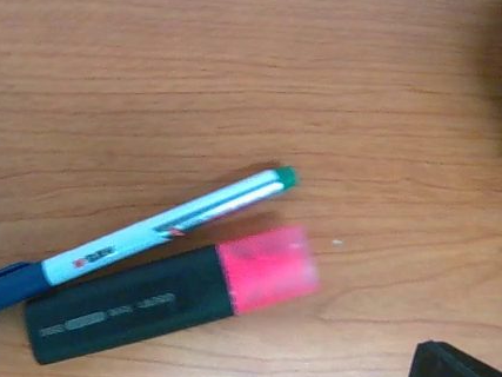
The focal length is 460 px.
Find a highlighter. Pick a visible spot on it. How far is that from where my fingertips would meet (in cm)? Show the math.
Where the fingertips would meet: at (200, 371), depth: about 9.5 cm
Highlighter: at (233, 278), depth: about 16.2 cm
Forward = object depth - fingertip depth = 16.2 - 9.5 = 6.7 cm
Right of the fingertips: about 1.2 cm
Down from the fingertips: about -0.9 cm
Distance = sqrt(forward^2 + right^2 + down^2) = sqrt(6.7^2 + 1.2^2 + (-0.9)^2) = 6.9 cm
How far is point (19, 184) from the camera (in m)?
0.175
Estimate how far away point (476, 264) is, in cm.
18.8
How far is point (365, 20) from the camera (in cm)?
19.5
